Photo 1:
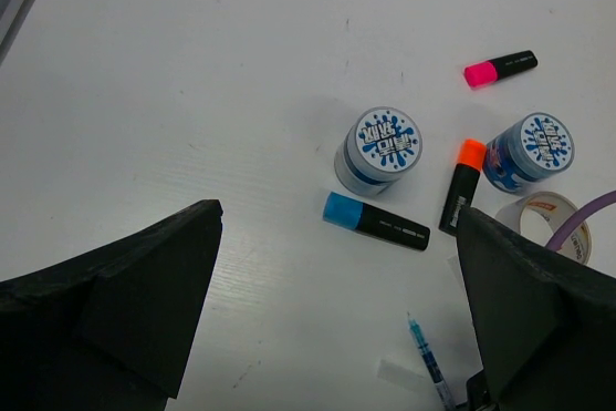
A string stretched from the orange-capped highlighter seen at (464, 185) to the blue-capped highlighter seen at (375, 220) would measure ten centimetres.
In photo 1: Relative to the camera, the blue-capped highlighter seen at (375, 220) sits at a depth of forty centimetres.
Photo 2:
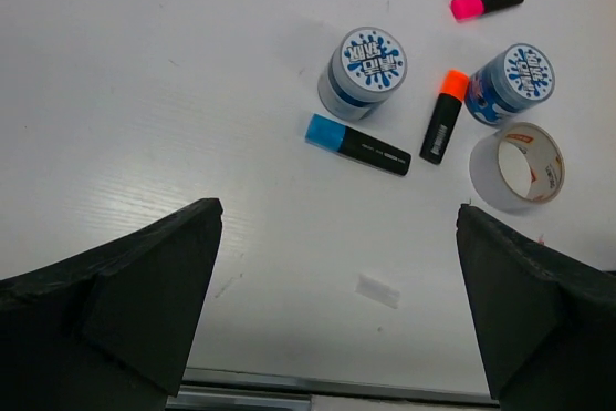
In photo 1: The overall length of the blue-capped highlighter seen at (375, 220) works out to ten centimetres.
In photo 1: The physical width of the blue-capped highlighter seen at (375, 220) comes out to three centimetres.
